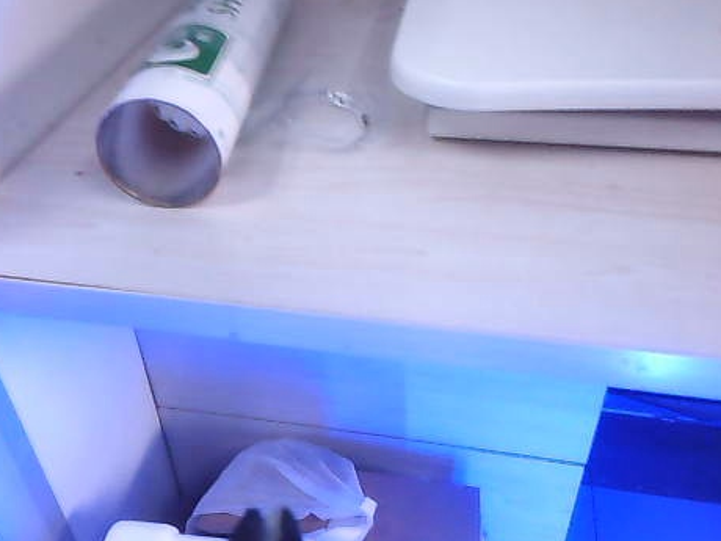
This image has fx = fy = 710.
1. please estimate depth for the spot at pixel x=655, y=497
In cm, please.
112.4cm
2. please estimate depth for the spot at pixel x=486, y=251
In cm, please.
37.0cm
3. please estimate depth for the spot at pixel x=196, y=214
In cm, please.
39.9cm
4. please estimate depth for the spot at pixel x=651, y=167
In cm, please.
42.5cm
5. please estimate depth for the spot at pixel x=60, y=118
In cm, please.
48.7cm
